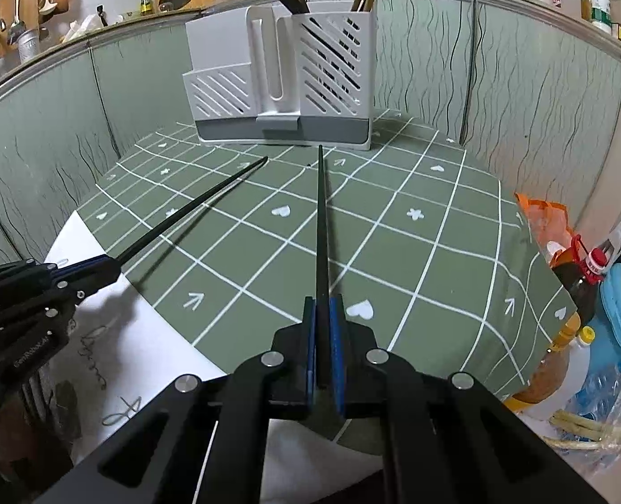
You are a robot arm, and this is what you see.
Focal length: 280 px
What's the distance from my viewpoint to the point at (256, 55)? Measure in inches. 10 in.
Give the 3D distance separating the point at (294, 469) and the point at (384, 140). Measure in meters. 0.35 m.
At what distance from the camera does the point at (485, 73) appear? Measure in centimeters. 45 cm.
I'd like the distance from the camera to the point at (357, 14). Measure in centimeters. 19 cm.
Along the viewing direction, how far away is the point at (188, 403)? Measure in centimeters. 6 cm.
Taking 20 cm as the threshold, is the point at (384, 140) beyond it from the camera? Yes.
